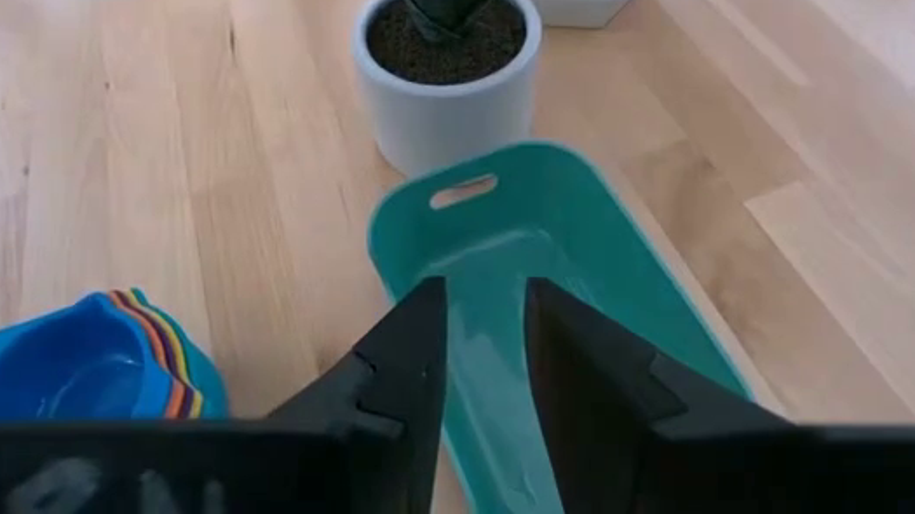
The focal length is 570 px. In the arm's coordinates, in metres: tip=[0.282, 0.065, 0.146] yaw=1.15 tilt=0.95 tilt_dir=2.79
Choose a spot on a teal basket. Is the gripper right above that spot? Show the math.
Teal basket: at (516, 216)
Where the gripper would land: (496, 446)
Offset right in the picture ~ 0.016 m
Offset up in the picture ~ 0.105 m
Picture right, in the arm's axes = (cos(yaw), sin(yaw)) = (cos(1.15), sin(1.15)) = (0.408, 0.913)
Picture up, in the arm's axes = (-sin(yaw), cos(yaw)) = (-0.913, 0.408)
Move = offset right * picture right + offset up * picture up = 0.016 * (0.408, 0.913) + 0.105 * (-0.913, 0.408) = (-0.089, 0.057) m
Goal = tip + move = (0.282, 0.065) + (-0.089, 0.057) = (0.193, 0.122) m
Distance to move = sqrt((-0.089)**2 + 0.057**2) = 0.106 m
Lined up (within 0.02 m)? 0.106 >= 0.02, so no
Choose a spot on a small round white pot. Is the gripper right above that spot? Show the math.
Small round white pot: at (440, 122)
Where the gripper would land: (496, 446)
Offset right in the picture ~ -0.018 m
Offset up in the picture ~ 0.134 m
Picture right, in the arm's axes = (cos(yaw), sin(yaw)) = (cos(1.15), sin(1.15)) = (0.408, 0.913)
Picture up, in the arm's axes = (-sin(yaw), cos(yaw)) = (-0.913, 0.408)
Move = offset right * picture right + offset up * picture up = -0.018 * (0.408, 0.913) + 0.134 * (-0.913, 0.408) = (-0.130, 0.038) m
Goal = tip + move = (0.282, 0.065) + (-0.130, 0.038) = (0.152, 0.103) m
Distance to move = sqrt((-0.130)**2 + 0.038**2) = 0.135 m
Lined up (within 0.02 m)? 0.135 >= 0.02, so no
